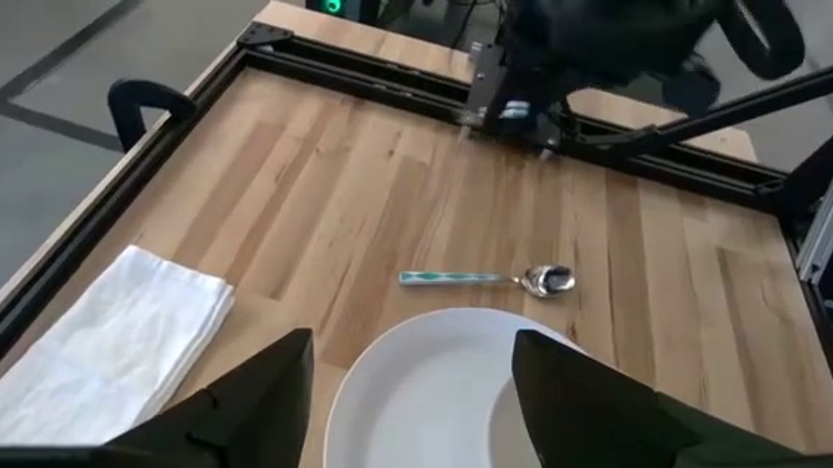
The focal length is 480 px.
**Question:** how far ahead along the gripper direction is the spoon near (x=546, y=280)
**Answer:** Around 0.358 m to go.

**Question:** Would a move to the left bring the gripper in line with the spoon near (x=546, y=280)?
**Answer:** nope

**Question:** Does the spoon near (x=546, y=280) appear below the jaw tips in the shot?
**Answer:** Nope.

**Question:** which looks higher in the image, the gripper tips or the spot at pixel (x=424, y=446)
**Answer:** In the image, the gripper tips appear higher than the spot at pixel (x=424, y=446).

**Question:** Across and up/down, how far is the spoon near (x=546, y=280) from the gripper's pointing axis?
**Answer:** Move 0.157 m right and 0.120 m down.

